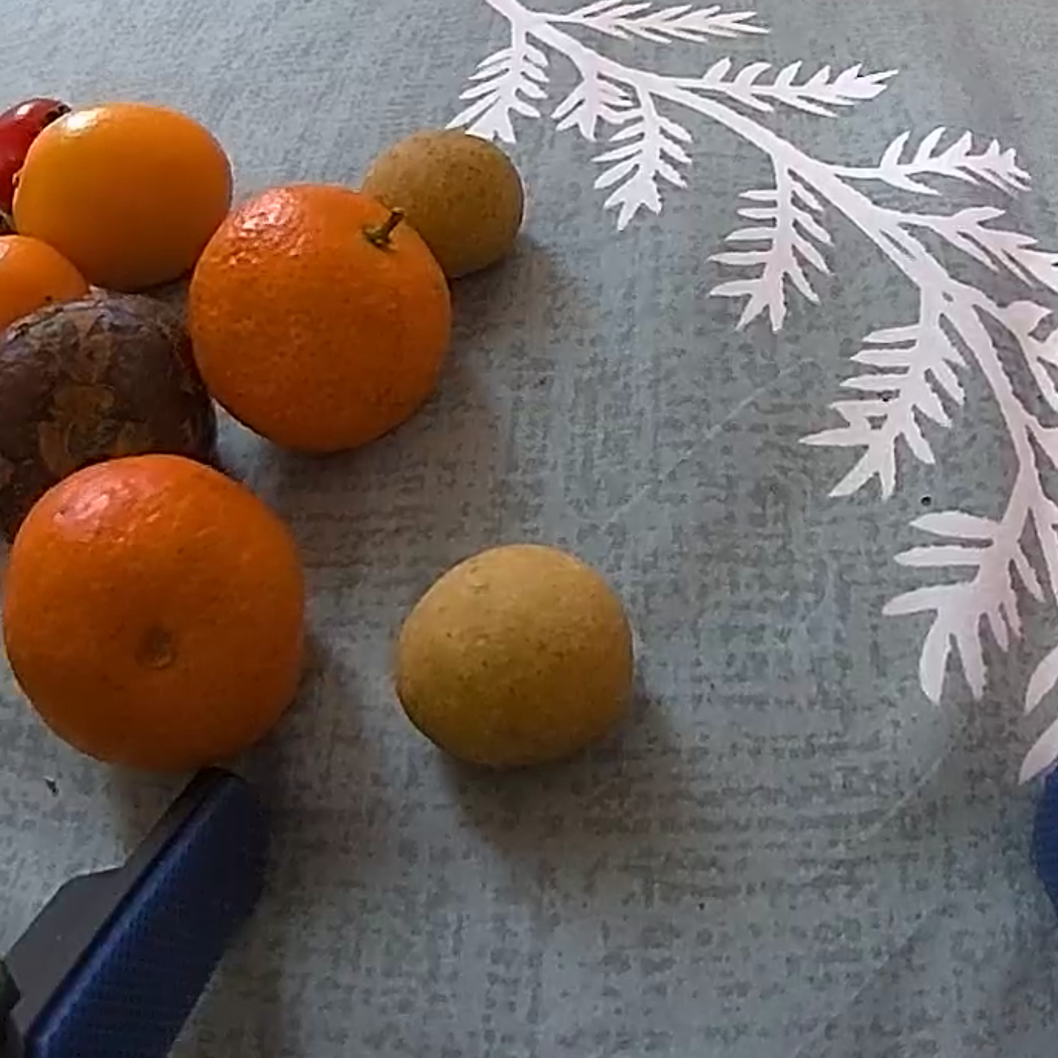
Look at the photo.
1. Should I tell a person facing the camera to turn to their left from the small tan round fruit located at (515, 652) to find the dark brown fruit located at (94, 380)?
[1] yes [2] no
[2]
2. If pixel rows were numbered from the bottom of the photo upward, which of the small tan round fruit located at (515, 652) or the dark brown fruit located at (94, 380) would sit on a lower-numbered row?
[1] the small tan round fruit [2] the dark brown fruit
[1]
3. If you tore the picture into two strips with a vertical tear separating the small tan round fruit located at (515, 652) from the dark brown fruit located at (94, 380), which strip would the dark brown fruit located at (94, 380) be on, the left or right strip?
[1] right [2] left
[2]
